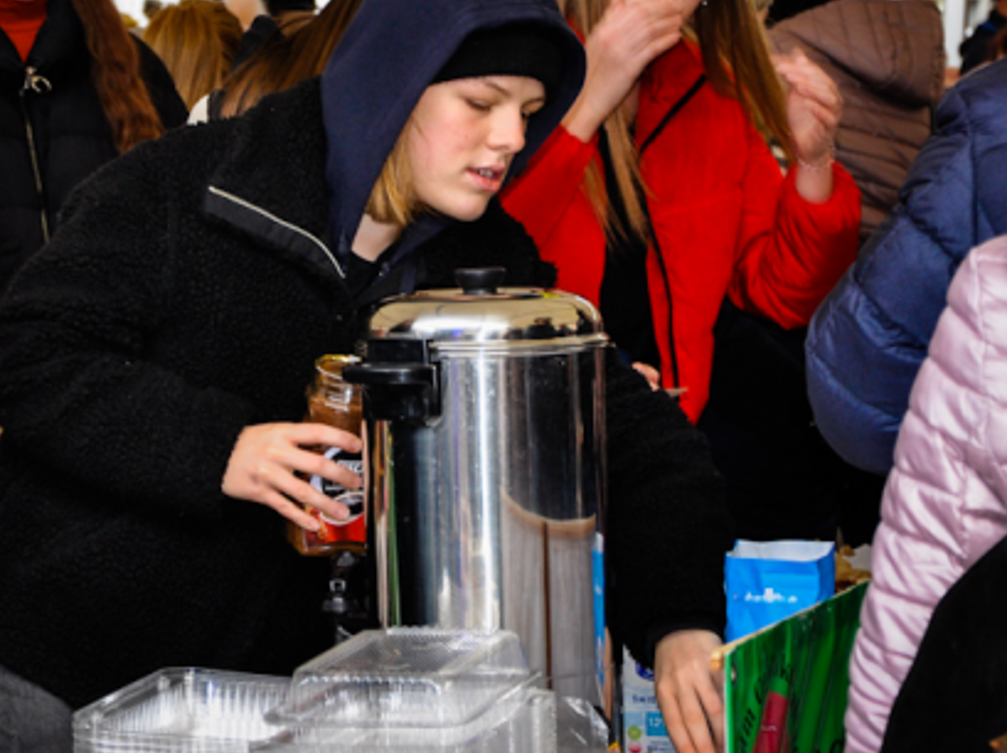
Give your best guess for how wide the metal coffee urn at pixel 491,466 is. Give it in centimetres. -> approximately 21.9 centimetres
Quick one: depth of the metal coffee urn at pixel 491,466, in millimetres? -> approximately 2305 millimetres
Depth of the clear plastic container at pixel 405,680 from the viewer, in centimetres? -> approximately 209.8 centimetres
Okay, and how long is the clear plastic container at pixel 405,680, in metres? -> approximately 0.218 metres
